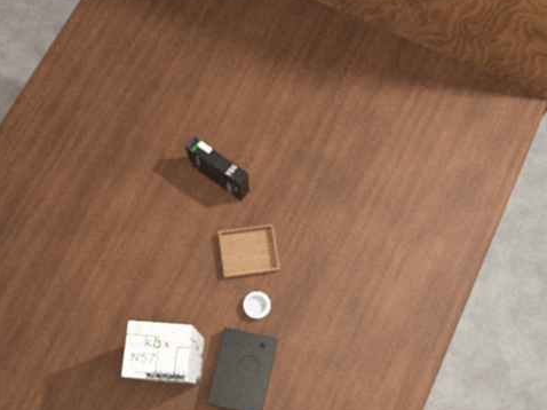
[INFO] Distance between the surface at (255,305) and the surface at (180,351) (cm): 16.7
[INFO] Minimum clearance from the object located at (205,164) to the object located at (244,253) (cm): 4.0
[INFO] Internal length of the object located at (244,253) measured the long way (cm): 6.5
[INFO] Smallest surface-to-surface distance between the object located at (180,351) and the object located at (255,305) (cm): 6.0
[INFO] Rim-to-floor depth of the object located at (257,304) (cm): 1.1
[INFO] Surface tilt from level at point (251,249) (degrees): 0
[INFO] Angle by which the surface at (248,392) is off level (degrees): 0
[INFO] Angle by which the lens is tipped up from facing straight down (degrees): 18
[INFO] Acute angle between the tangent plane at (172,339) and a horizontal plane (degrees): 0
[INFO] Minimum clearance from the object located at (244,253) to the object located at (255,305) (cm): 2.4
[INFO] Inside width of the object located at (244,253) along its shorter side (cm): 5.5
